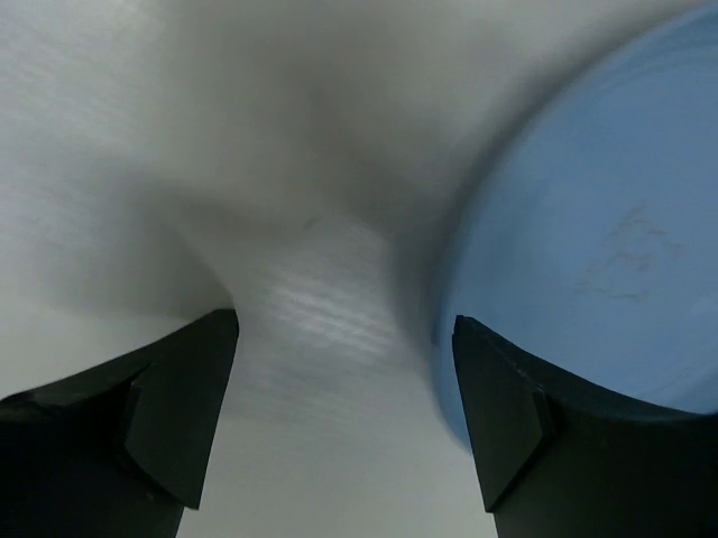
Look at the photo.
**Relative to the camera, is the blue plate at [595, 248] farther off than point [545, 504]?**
yes

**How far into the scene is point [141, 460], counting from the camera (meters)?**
approximately 0.087 m

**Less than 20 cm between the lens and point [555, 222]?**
yes

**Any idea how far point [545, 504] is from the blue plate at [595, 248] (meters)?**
approximately 0.129 m

